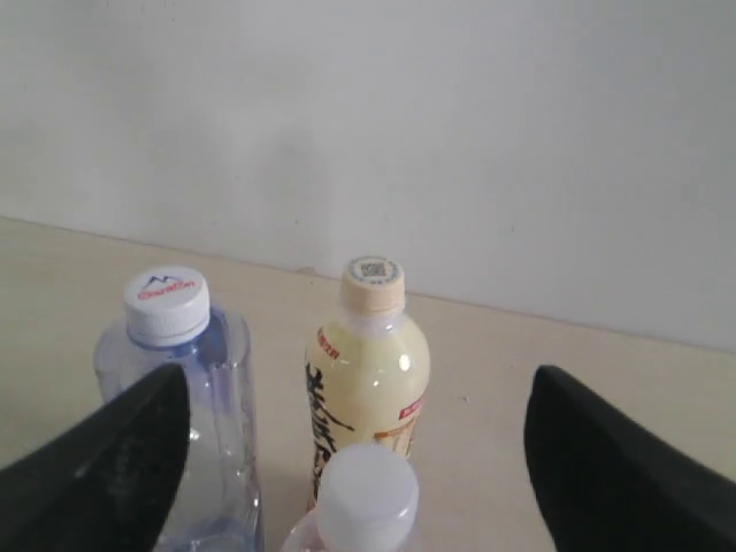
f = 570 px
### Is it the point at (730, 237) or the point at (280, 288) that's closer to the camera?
The point at (730, 237).

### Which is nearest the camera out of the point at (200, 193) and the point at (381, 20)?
The point at (381, 20).

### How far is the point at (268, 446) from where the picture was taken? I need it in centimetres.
About 43.1 cm.

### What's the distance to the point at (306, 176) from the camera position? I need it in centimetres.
About 57.9 cm.

